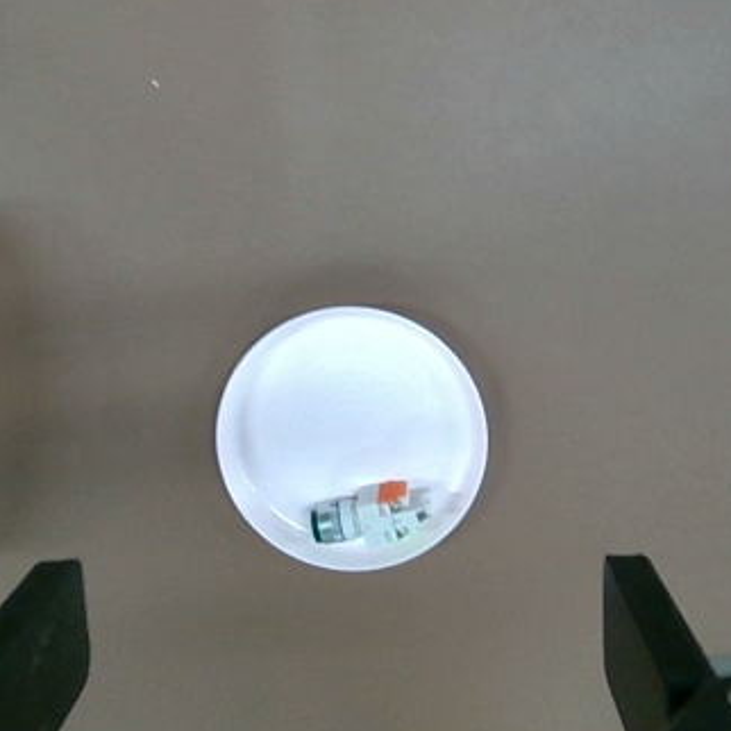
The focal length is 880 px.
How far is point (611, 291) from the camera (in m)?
0.596
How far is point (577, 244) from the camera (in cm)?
59.4
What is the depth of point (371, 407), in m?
0.605
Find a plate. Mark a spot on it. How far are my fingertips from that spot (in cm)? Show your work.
Where the fingertips would meet: pixel (344, 571), depth ≈ 16.4 cm
Plate: pixel (348, 400), depth ≈ 60.4 cm
Ahead = object depth - fingertip depth = 60.4 - 16.4 = 44.0 cm
Right of the fingertips ≈ -2.6 cm
Down from the fingertips ≈ 4.3 cm
Distance = √(ahead² + right² + down²) = √(44.0² + (-2.6)² + 4.3²) = 44.3 cm
